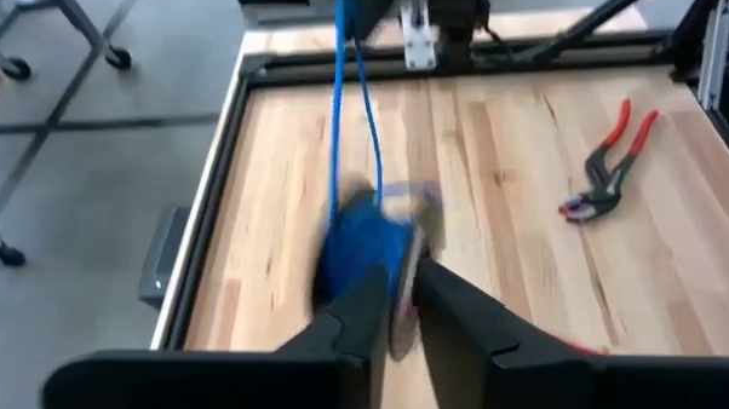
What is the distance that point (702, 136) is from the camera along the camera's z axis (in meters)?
0.554

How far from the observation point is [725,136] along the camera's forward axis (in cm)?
55.0

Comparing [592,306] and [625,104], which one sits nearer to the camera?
[592,306]

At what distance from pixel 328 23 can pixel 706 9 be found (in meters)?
1.848

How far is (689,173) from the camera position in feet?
1.714

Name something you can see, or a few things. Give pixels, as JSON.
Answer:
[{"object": "spool", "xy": [371, 248]}]

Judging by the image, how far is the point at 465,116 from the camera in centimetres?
62.2

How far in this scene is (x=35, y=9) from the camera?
1842 mm

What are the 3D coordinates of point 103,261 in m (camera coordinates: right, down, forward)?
(-0.976, 0.215, 1.458)

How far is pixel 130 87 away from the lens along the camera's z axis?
2033 millimetres

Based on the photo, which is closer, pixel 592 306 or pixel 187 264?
pixel 592 306

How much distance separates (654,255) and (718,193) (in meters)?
0.140

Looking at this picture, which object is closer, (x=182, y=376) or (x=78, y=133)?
(x=182, y=376)

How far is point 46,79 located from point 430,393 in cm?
265.9

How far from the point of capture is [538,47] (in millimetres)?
636

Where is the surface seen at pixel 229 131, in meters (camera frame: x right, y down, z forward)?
(-0.221, -0.120, 0.642)

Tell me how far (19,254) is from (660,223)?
194.2 centimetres

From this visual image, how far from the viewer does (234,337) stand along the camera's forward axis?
465 millimetres
